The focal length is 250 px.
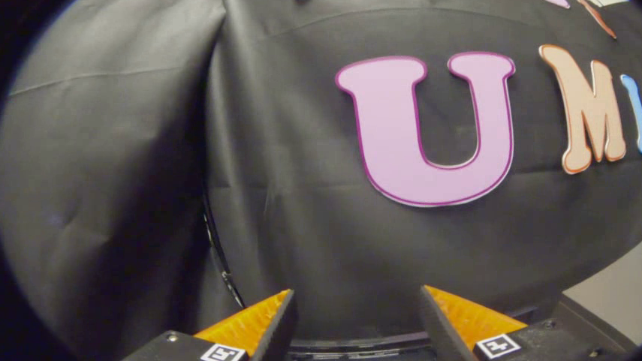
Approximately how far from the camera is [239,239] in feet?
1.146

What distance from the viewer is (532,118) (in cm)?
29.4

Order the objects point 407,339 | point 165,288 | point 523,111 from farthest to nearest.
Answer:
point 523,111 > point 165,288 > point 407,339

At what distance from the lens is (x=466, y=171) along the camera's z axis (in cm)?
34.5

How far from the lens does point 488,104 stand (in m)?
0.312

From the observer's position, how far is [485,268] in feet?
1.139

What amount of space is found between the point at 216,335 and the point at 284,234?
323 millimetres

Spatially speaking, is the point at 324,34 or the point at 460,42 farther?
the point at 324,34

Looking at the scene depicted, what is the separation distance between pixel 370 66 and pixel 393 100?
77 millimetres

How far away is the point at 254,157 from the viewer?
0.388 m

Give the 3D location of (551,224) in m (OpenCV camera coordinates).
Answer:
(0.433, 0.092, 0.307)

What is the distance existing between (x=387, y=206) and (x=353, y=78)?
0.248 m

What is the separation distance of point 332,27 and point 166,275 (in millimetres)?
513

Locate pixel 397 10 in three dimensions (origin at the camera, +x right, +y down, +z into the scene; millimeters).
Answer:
(119, -356, 323)

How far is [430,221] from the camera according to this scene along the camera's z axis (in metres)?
0.369

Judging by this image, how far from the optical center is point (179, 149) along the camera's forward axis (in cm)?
30.8

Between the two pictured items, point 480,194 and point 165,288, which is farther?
point 480,194

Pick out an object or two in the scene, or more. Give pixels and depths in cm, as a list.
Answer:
- black cloth wall (293,173): 40.6 cm
